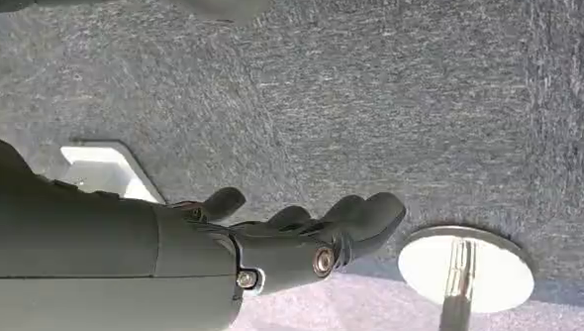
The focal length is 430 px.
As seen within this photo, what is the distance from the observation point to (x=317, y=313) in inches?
61.14

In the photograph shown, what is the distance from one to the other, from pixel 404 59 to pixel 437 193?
1.090 feet

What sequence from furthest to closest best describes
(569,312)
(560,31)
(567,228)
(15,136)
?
(15,136), (569,312), (567,228), (560,31)

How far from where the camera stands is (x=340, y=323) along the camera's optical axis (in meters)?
1.55

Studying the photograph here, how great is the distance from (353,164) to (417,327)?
72.9cm

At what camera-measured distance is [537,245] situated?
925 mm

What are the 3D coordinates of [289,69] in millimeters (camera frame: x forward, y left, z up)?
(817, 5, 183)

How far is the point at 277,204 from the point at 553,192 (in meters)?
0.64

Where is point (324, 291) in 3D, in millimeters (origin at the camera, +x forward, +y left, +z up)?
(1414, -105, -414)

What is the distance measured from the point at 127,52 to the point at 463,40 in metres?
0.69

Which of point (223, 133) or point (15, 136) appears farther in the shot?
point (15, 136)

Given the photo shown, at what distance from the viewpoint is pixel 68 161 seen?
1.37 meters

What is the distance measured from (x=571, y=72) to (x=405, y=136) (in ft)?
0.96

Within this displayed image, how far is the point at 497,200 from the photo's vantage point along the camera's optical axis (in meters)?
0.88

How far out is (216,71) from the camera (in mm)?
884

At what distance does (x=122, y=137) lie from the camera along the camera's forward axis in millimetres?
1185

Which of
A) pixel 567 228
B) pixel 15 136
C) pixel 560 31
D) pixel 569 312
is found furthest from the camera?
pixel 15 136

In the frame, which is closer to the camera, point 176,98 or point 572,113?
point 572,113

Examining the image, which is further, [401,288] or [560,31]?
[401,288]

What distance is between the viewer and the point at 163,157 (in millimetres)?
1180

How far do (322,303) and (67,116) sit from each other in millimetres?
1005

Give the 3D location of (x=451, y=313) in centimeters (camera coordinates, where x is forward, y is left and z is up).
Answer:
(94.3, -34.8, -32.3)

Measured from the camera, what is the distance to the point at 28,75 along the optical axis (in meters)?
1.14
